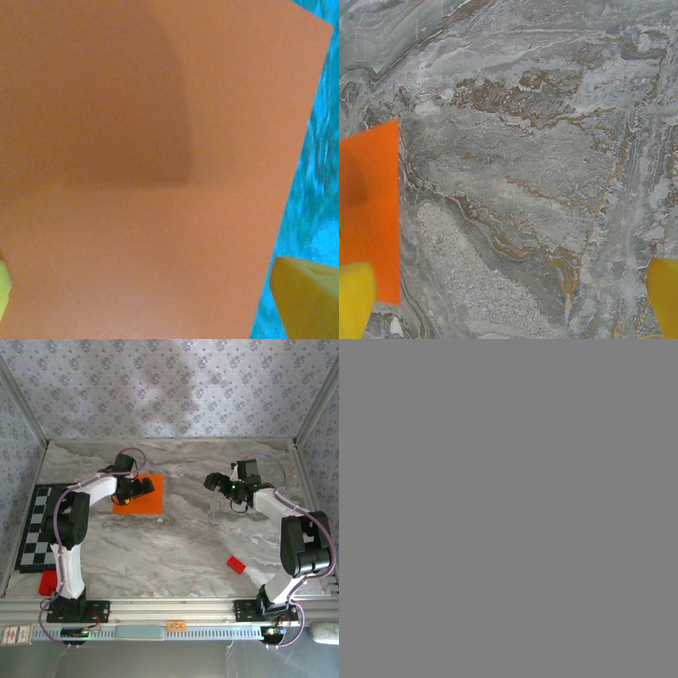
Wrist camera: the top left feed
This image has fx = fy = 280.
Q: Give me the in-plane correction for aiming the gripper at the sheet at [115, 141]. Measure in meters. Return JSON. Use signs: + is right and up.
A: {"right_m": -0.008, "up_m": 0.038}
